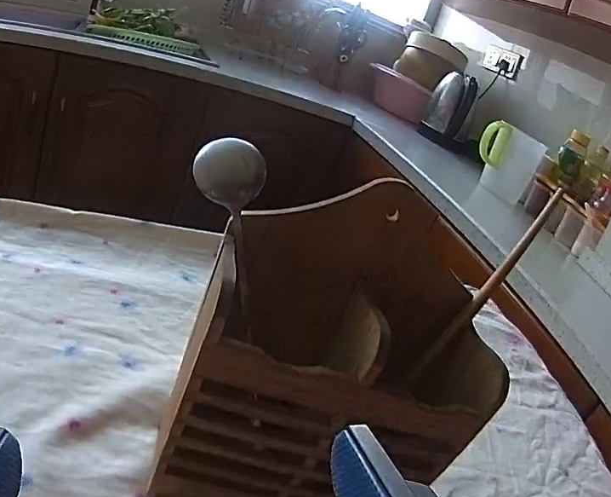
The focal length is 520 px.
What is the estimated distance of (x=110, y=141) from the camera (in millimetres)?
1160

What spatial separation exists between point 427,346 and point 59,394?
8.52 inches

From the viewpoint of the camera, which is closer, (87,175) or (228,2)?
(87,175)

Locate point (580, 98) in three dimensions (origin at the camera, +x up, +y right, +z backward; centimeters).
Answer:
(42.1, 79.8, -129.7)

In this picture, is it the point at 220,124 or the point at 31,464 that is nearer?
the point at 31,464

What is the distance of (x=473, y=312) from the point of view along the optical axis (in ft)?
0.915

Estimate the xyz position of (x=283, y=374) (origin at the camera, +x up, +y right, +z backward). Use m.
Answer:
(-0.052, -0.008, -0.214)

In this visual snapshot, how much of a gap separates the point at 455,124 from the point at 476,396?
129.3cm

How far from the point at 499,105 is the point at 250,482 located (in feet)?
5.315

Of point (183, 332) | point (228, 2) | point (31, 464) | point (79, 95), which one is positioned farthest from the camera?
point (228, 2)

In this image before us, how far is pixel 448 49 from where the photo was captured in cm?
157.1

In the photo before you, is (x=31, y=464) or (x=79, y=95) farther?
(x=79, y=95)

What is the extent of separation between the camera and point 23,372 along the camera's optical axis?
0.926 feet

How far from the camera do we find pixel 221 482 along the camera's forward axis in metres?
0.247

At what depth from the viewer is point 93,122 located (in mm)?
1126

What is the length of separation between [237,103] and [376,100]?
653 millimetres

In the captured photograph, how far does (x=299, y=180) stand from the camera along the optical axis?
134.4 cm

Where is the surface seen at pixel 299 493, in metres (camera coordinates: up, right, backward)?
(-0.126, 0.002, -0.254)

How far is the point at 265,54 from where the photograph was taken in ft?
5.110

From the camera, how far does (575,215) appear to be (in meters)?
1.041

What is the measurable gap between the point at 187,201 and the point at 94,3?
66.2cm

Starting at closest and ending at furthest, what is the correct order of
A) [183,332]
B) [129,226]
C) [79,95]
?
[183,332] → [129,226] → [79,95]

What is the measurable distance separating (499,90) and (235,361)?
166.3cm
